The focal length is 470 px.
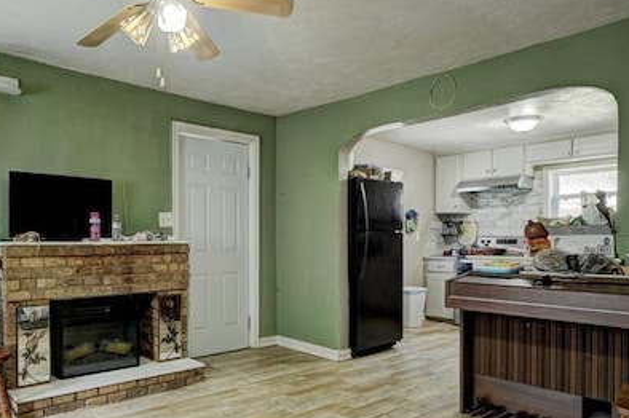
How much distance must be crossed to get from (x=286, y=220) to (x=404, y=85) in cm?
184

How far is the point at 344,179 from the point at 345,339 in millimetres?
1583

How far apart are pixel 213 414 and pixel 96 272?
53.2 inches

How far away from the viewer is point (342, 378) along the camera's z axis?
13.1 feet

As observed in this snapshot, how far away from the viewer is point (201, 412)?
9.96 feet

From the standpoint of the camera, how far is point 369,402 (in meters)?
3.43

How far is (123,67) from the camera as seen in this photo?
3643 mm

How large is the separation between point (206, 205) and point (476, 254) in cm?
393

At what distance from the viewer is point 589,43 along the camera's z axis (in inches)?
134

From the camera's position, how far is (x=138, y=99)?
409 cm

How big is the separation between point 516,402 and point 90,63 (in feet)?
12.8

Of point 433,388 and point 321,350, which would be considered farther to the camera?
point 321,350

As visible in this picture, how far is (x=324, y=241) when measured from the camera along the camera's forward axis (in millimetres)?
4818

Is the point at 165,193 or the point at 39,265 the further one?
the point at 165,193

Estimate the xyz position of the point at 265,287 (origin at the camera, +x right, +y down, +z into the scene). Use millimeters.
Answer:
(-557, 878, 5144)

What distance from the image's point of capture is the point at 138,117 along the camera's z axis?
4.08 metres

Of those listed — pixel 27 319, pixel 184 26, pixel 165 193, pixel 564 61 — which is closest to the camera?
pixel 184 26

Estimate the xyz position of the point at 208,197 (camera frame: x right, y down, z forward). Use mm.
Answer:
(-1094, -120, 4690)

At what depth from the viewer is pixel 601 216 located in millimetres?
3479

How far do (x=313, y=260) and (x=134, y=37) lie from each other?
3114mm

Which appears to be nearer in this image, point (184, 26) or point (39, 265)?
point (184, 26)

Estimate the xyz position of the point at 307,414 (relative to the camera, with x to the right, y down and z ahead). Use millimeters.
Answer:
(-59, 1390, 3134)

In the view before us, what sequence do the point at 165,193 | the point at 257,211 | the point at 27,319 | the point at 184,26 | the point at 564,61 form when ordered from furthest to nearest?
the point at 257,211, the point at 165,193, the point at 564,61, the point at 27,319, the point at 184,26
